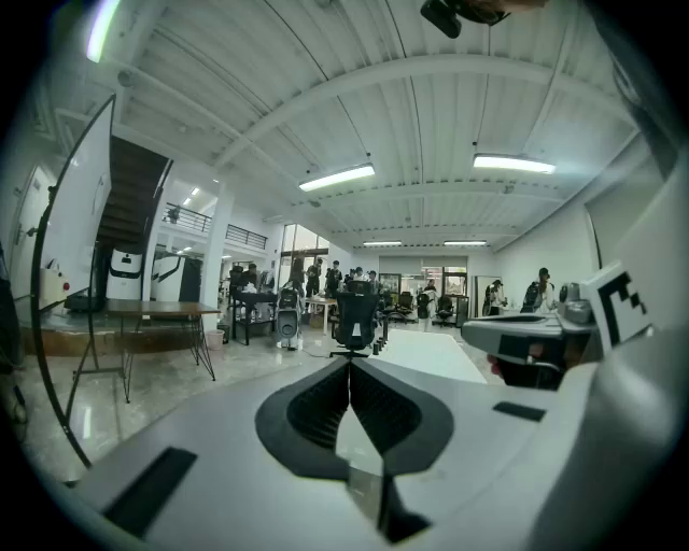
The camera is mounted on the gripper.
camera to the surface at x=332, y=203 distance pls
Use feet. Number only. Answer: 10
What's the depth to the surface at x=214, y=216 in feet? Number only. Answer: 7
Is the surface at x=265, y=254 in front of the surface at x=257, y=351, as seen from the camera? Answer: Nope
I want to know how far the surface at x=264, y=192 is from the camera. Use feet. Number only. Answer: 9
